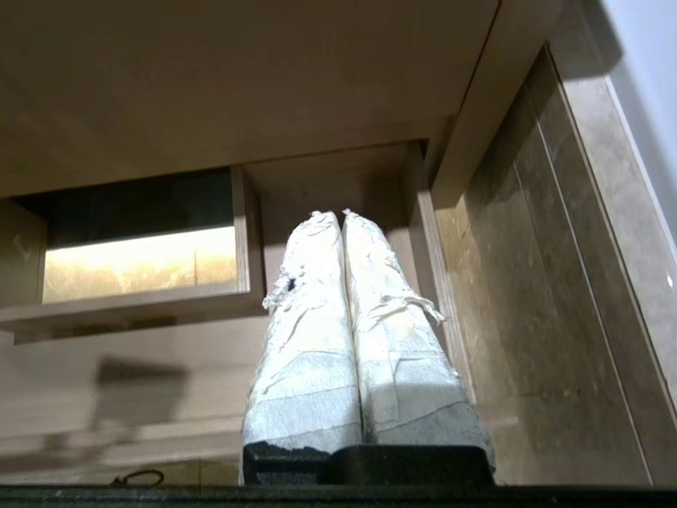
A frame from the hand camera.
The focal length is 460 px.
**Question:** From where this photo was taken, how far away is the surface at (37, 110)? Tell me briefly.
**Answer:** From the lens, the surface at (37, 110) is about 0.457 m away.

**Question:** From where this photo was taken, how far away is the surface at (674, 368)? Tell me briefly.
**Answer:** From the lens, the surface at (674, 368) is about 0.405 m away.

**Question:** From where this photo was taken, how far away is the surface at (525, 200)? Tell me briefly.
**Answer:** From the lens, the surface at (525, 200) is about 0.610 m away.

